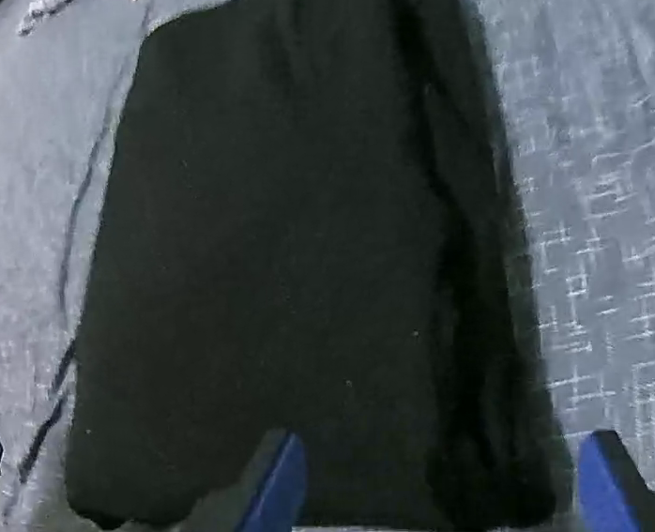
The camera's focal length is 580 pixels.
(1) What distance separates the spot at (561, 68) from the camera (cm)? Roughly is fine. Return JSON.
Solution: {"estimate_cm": 23}
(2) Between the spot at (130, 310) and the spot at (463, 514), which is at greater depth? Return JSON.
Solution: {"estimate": "spot at (130, 310)"}
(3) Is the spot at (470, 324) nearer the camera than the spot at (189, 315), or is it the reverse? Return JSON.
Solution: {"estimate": "spot at (470, 324)"}
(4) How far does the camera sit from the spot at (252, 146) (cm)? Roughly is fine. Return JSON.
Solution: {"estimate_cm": 25}
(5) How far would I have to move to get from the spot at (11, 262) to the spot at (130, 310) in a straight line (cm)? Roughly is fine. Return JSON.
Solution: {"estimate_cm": 22}
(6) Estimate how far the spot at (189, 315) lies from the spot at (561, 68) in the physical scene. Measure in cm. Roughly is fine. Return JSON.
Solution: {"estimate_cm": 20}
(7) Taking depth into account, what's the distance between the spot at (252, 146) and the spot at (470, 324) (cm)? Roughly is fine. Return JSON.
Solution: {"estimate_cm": 13}
